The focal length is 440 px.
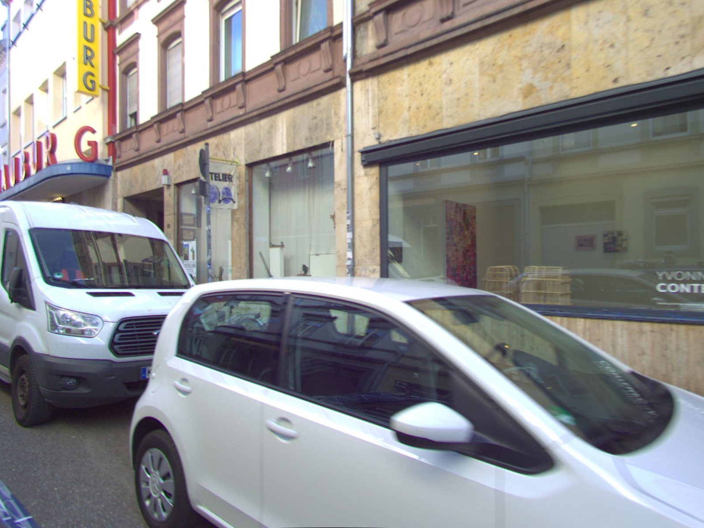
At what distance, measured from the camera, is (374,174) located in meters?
6.70

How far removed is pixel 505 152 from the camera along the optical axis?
6.18 metres

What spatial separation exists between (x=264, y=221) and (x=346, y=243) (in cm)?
289

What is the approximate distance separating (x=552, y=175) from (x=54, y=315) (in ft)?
32.3

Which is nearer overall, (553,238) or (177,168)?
(553,238)

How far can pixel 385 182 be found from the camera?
6670 mm

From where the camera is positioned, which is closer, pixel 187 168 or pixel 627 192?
pixel 627 192

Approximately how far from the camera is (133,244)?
6.27m

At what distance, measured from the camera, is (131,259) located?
639 centimetres

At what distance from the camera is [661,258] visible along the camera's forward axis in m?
8.87

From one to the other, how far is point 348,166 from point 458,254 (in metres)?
3.13

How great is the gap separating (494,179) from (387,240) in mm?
5080

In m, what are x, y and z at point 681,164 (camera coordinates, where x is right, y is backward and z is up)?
(6.35, -8.70, 1.87)

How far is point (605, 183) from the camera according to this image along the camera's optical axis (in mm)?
9482

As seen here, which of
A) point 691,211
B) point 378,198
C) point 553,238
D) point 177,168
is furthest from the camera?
point 177,168

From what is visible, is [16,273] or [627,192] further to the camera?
[627,192]

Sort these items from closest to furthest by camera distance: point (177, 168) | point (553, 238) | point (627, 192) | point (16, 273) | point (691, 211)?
point (16, 273)
point (691, 211)
point (627, 192)
point (553, 238)
point (177, 168)

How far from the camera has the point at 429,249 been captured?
8.10 m

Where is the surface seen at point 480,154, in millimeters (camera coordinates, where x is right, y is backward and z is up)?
(1823, -6288, 1507)

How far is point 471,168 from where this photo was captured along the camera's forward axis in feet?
31.6

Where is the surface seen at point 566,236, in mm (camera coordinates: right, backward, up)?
(4772, -9959, 597)

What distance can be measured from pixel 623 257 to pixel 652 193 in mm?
1324

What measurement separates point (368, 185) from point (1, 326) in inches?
197
